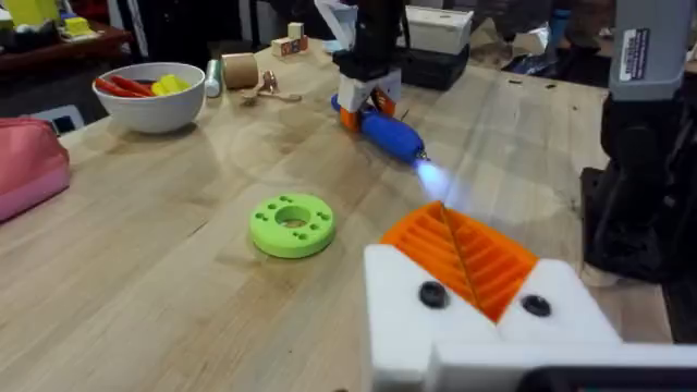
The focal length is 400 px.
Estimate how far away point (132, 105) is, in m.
0.525
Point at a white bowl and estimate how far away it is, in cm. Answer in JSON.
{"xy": [158, 114], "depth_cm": 54.8}
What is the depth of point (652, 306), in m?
0.366
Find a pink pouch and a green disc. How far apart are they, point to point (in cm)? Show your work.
Pink pouch: at (35, 168), depth ~ 44.2 cm
Green disc: at (291, 221), depth ~ 43.5 cm
Difference in the image plane ~ 29.2 cm
Depth difference = 44.2 - 43.5 = 0.7 cm
Total distance = sqrt(difference in the image plane**2 + depth difference**2) = sqrt(29.2**2 + 0.7**2) = 29.2 cm
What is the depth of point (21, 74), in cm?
182.8
